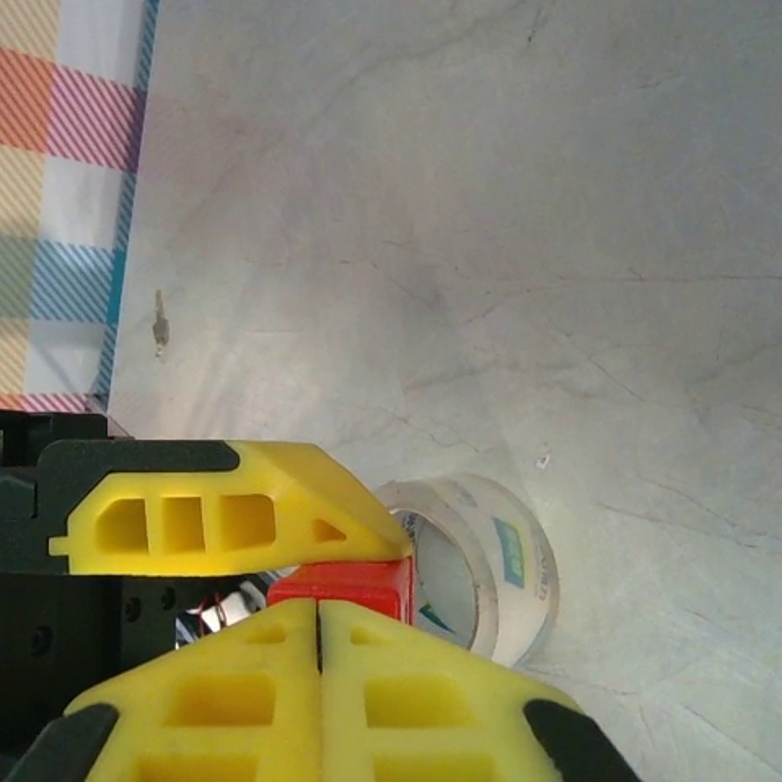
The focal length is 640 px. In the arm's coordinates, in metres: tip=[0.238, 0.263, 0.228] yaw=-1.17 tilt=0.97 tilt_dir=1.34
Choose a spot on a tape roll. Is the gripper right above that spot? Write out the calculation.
Tape roll: pixel (484, 561)
Spot straight below the gripper: (769, 503)
Error right in the picture: about -0.093 m
Error up in the picture: about -0.029 m
Picture right, in the arm's axes = (cos(yaw), sin(yaw)) = (cos(-1.17), sin(-1.17)) = (0.390, -0.921)
Picture up, in the arm's axes = (-sin(yaw), cos(yaw)) = (0.921, 0.390)
Move = error right * picture right + error up * picture up = -0.093 * (0.390, -0.921) + (-0.029) * (0.921, 0.390) = (-0.063, 0.074) m
Goal = tip + move = (0.238, 0.263) + (-0.063, 0.074) = (0.175, 0.337) m
Distance to move = sqrt((-0.063)^2 + 0.074^2) = 0.097 m
Lined up (within 0.02 m)? 0.097 >= 0.02, so no
